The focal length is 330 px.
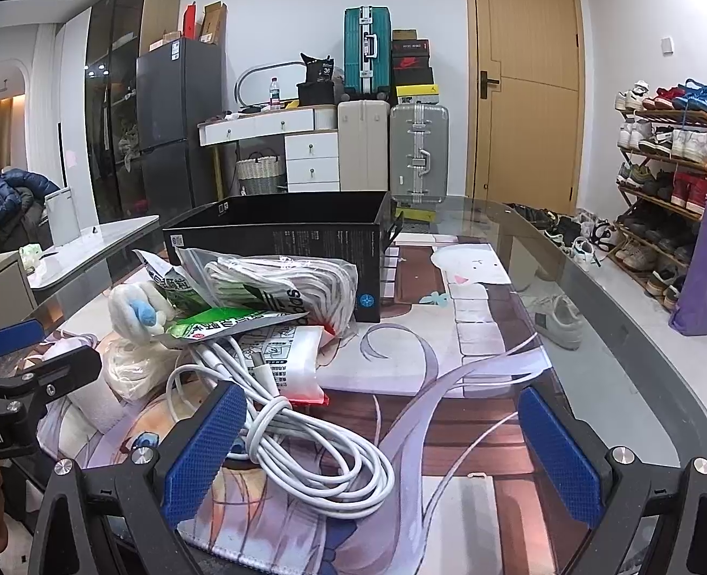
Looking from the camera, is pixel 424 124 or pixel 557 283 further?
pixel 424 124

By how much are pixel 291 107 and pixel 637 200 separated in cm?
214.1

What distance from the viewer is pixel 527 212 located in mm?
1193

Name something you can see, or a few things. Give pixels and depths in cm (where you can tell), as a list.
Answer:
- shoe rack [674, 179]
- white cable coil [313, 446]
- black open box [286, 235]: 22.2 cm

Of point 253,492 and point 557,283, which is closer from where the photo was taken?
point 253,492

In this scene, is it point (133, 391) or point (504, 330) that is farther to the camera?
point (504, 330)

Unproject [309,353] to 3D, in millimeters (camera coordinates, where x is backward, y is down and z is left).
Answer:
(-171, 34, 24)

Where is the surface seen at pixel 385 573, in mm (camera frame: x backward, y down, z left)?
(-87, 104, -9)

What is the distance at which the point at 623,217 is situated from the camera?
4.281ft

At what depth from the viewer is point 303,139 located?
189.9 centimetres

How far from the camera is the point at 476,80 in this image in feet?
6.309

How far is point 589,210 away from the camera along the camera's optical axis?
6.630 feet

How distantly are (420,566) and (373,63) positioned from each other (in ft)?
6.980

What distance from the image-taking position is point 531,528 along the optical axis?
0.093 meters

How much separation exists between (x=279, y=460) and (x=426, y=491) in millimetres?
63

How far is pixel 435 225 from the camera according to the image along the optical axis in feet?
1.537

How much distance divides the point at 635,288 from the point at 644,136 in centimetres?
75.6

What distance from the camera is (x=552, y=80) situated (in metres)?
1.778
